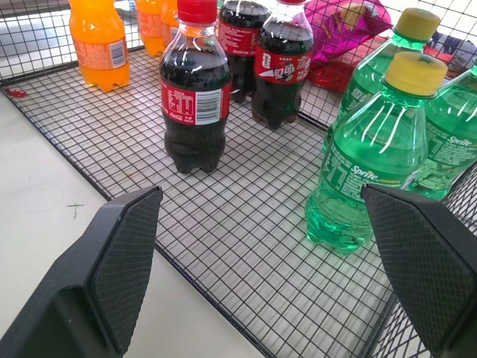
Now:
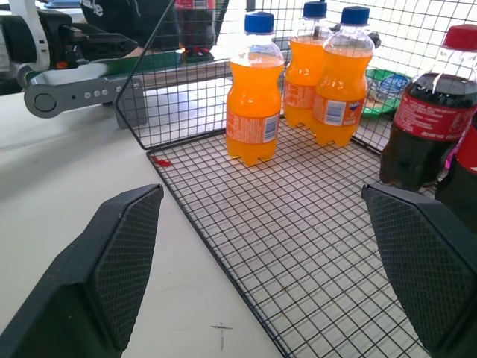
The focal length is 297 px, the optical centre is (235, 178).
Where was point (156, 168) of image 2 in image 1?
[10, 99]
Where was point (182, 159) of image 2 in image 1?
[39, 90]
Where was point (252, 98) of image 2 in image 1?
[92, 25]
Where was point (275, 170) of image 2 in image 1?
[131, 93]
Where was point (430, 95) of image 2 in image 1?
[234, 18]
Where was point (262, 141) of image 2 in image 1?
[112, 66]
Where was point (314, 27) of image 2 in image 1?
out of view
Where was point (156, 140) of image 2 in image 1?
[8, 73]
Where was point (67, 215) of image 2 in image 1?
out of view
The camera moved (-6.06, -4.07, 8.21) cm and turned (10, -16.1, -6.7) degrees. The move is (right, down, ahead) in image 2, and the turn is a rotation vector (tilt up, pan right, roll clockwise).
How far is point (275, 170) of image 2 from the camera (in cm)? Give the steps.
In image 1: (131, 93)
Lens distortion: small
With the camera's turn undone = (131, 93) rotated by (-10, 16.1, 6.7) degrees = (227, 144)
Disparity in x = 227 - 275 = -48 px
Pixels from centre = 227 - 235 = -8 px
Depth = (focal length * move right - pixels from centre * move ahead) / disparity = (297 * (-6.06) - (-8) * 8.21) / (-48) = (-1799.82 - (-65.68)) / (-48) = -1734.14 / (-48) = 36.1 cm
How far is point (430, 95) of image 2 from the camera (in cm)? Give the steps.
In image 1: (234, 18)
Lens distortion: small
With the camera's turn undone = (234, 18) rotated by (-10, 16.1, 6.7) degrees = (332, 80)
Disparity in x = 332 - 430 = -98 px
Pixels from centre = 332 - 235 = 97 px
Depth = (focal length * move right - pixels from centre * move ahead) / disparity = (297 * (-6.06) - 97 * 8.21) / (-98) = (-1799.82 - 796.37) / (-98) = -2596.19 / (-98) = 26.5 cm
